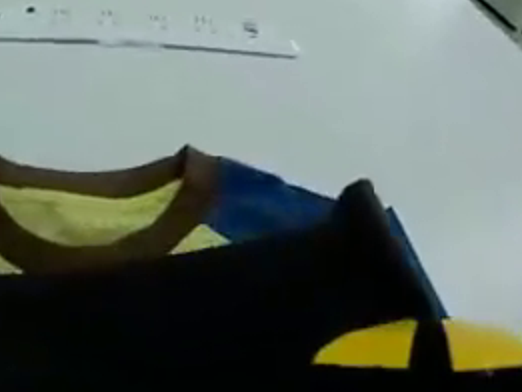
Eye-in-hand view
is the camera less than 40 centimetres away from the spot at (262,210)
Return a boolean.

True

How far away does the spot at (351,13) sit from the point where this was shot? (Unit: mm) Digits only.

444

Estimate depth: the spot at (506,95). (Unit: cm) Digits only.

42.3

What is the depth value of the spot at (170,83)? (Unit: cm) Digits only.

28.4

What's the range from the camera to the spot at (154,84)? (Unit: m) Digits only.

0.279

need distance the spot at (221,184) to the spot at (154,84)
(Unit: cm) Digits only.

9.7

